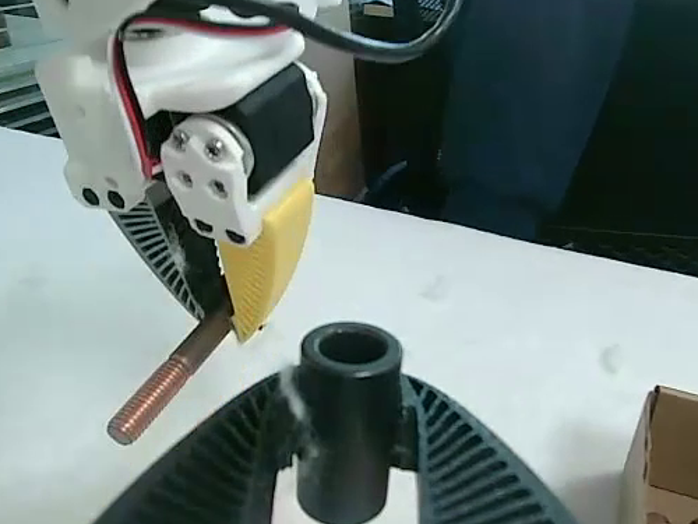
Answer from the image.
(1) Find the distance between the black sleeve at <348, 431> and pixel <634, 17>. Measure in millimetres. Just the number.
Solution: 548
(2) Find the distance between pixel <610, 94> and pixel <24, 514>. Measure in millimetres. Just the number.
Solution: 578
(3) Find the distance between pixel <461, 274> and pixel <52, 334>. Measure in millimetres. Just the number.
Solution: 252
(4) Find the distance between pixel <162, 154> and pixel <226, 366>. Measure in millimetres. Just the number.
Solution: 183
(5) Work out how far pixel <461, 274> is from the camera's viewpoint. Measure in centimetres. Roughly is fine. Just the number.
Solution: 42
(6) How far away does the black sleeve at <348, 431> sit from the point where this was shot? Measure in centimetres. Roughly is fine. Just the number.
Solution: 12
